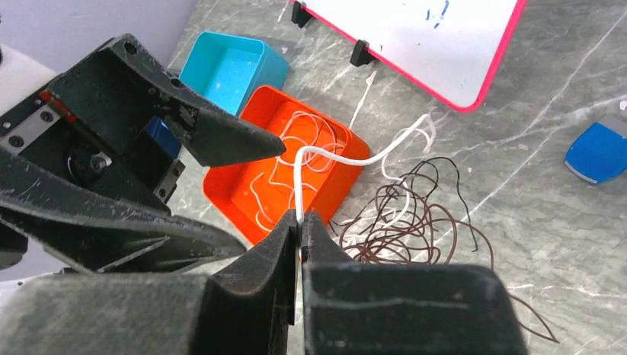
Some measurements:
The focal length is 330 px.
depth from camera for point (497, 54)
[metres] Around 0.275 m
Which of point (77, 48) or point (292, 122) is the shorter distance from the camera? Point (292, 122)
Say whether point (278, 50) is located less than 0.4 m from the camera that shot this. No
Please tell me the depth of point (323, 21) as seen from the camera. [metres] Around 0.477 m
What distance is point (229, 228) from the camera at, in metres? Around 0.518 m
